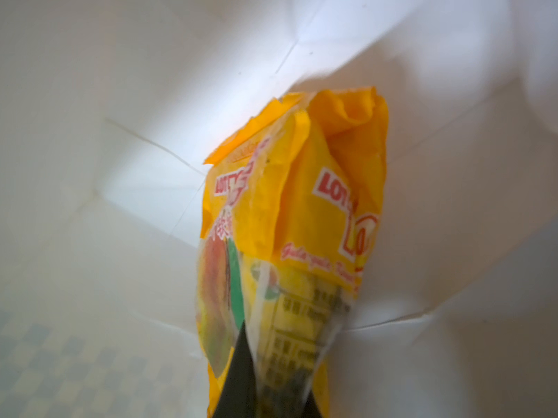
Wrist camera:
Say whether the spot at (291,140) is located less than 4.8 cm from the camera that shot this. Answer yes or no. No.
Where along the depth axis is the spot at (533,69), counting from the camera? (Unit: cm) 7.9 cm.
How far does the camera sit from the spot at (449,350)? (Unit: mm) 103 mm.
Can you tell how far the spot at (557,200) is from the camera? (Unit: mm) 79 mm.
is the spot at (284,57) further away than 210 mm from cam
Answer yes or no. No.
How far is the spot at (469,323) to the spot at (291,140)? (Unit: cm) 10.4 cm.
